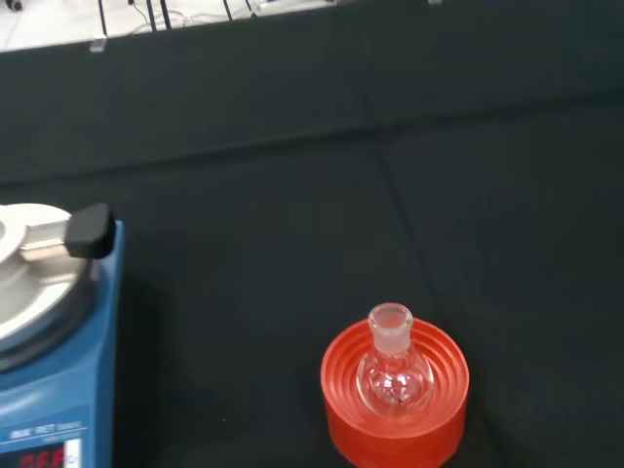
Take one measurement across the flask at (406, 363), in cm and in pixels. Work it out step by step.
True size ≈ 4.2 cm
Edges: (365, 354), (431, 369)
Size in the image = sqrt((431 - 365)^2 + (369 - 354)^2) = 68 px
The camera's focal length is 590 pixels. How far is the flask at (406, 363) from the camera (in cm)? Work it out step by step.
Distance = focal length * true size / size in the image = 590 * 4.2 / 68 = 36.4 cm
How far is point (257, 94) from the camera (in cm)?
73.2
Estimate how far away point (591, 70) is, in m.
0.71
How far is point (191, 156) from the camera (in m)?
0.65
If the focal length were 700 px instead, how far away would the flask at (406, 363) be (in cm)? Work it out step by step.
Distance = focal length * true size / size in the image = 700 * 4.2 / 68 = 43.2 cm
